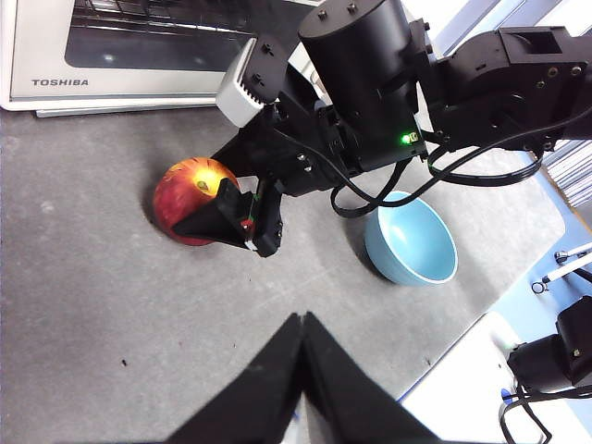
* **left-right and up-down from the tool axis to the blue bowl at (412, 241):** right: 0.140 meters / down: 0.143 meters
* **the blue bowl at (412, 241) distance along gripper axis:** 0.395 meters
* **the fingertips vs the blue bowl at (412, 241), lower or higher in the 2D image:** lower
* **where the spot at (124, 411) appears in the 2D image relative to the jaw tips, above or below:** below
